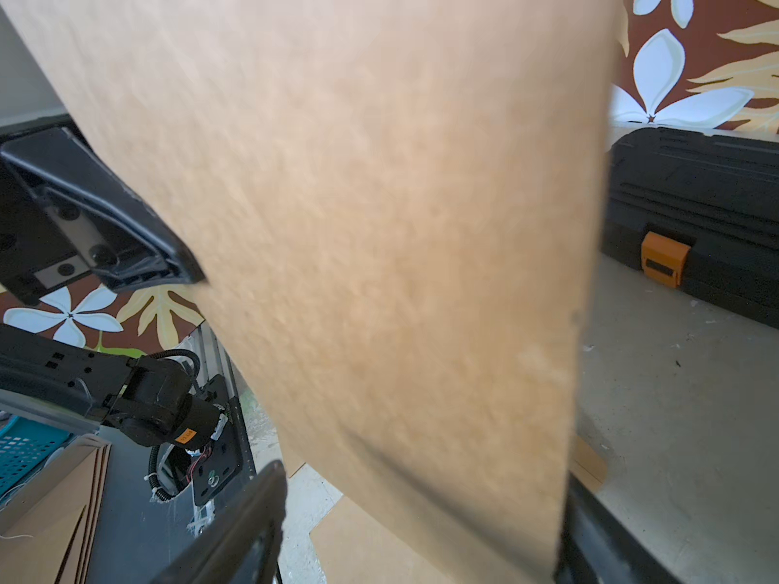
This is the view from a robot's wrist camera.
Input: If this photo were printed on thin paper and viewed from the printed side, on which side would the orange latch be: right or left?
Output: right
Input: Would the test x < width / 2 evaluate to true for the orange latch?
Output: no
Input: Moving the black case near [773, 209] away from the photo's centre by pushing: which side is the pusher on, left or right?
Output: left
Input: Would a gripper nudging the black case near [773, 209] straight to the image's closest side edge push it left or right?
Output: right
